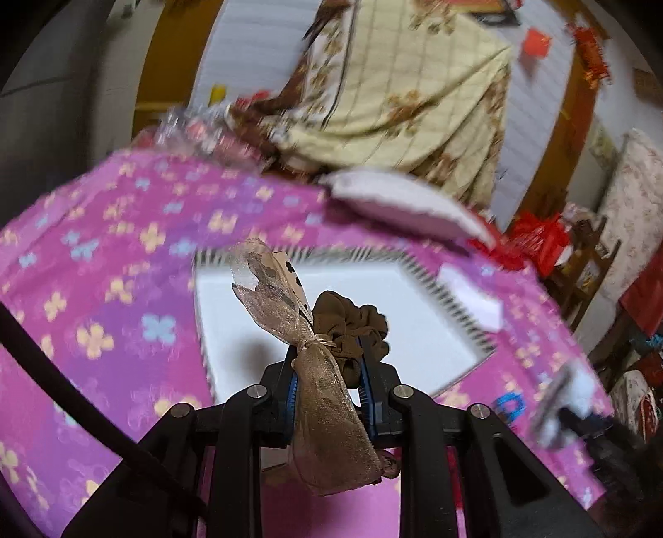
Depth of the brown scrunchie near (352, 326) from the viewer, in centimeters? Roughly is fine. Digits only. 13
Could you estimate how far the surface at (201, 164) is from the camera, in centimeters? Roughly is fine. Digits only. 58
Which has the larger distance to the camera, the surface at (329, 368) or the striped box near (468, 323)? striped box near (468, 323)
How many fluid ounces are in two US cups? Two US cups contain 16 US fluid ounces.
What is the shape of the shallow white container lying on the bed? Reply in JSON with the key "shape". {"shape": "rectangular"}
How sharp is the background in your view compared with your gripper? The background looks softer and blurrier than the gripper.
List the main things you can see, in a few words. Gripper, mesh pouch, scrunchie, box, bed, pillow, blanket
From where this photo was taken, how far away is the surface at (475, 108), in centimeters? Roughly is fine. Digits only. 72
